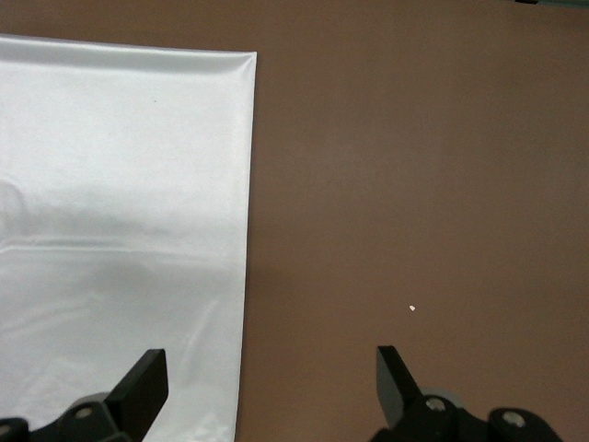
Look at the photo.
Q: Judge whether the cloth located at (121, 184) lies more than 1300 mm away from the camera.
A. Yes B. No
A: B.
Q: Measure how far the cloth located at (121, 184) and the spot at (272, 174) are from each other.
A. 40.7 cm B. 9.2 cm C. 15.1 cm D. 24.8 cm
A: D.
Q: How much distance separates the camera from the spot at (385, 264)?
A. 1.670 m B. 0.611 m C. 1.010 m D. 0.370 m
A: B.
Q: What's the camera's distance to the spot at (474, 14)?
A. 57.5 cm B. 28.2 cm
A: A.
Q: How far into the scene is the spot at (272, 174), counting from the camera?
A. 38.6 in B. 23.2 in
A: B.
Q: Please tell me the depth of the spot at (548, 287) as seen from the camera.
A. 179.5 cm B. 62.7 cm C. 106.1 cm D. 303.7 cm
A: B.
